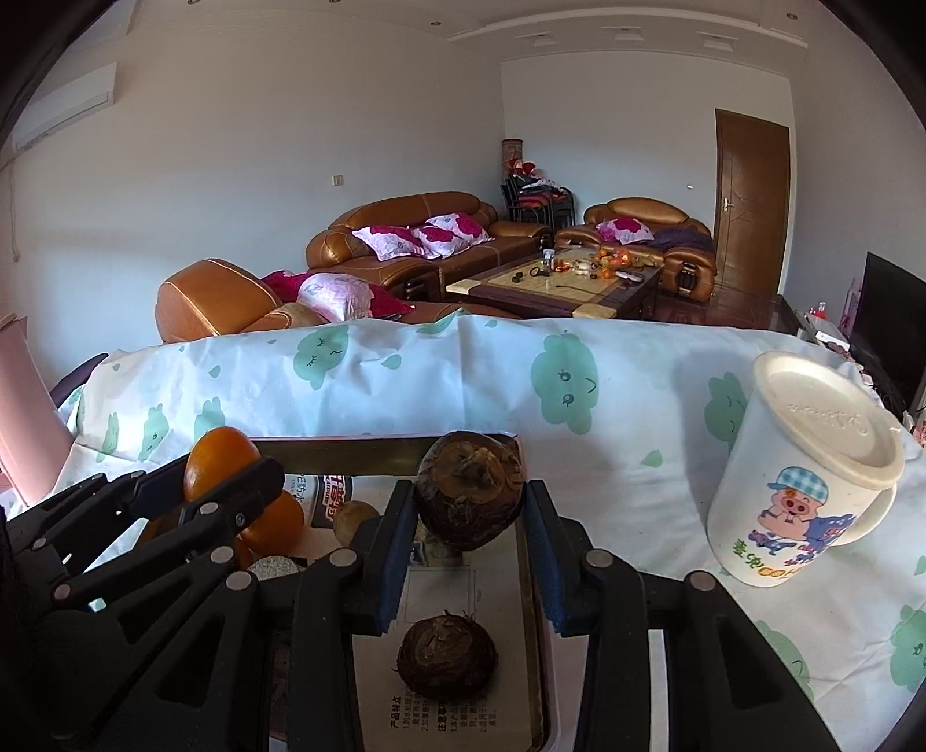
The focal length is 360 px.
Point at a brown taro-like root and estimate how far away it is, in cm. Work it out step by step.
Pixel: (467, 484)
Opposite edges: (433, 533), (503, 445)
Apparent size = sqrt((503 - 433)**2 + (533 - 445)**2) = 112 px
Actual size ~ 3.8 cm
Depth = focal length * actual size / apparent size = 360 * 3.8 / 112 = 12.2 cm
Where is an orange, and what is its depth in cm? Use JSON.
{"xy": [275, 534], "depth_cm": 14.5}
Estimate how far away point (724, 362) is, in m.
0.213
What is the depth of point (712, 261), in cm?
238.7
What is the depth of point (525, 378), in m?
0.227
